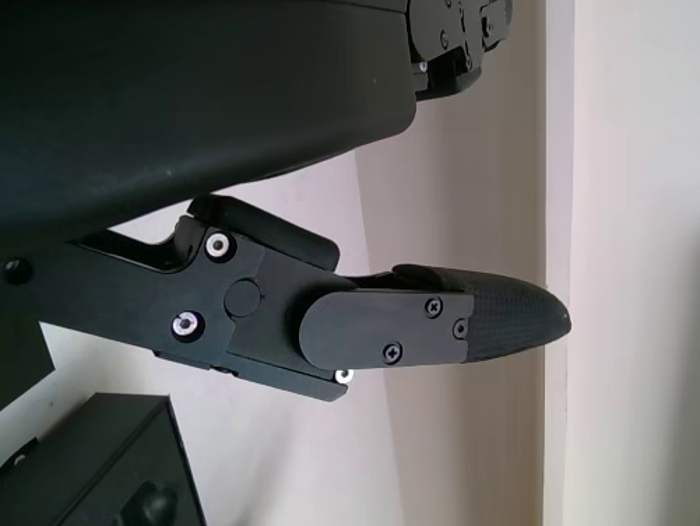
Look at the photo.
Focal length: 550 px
- Estimate the camera's range to the spot at pixel <524, 192>. Give it in mm. Answer in JSON.
- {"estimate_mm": 546}
- Depth reading at the spot at pixel <445, 251>? Give it in mm. Answer in JSON.
- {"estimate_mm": 598}
- I need to know: is the spot at pixel <322, 466> over 1000 mm from the camera? Answer in JSON.
- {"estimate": false}
- Which one is closer up, the spot at pixel <502, 185> or the spot at pixel <85, 493>? Answer in JSON.
- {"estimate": "spot at pixel <85, 493>"}
- Estimate how far from the lens the spot at pixel <298, 439> is. Give it in mm. Answer in JSON.
- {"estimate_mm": 425}
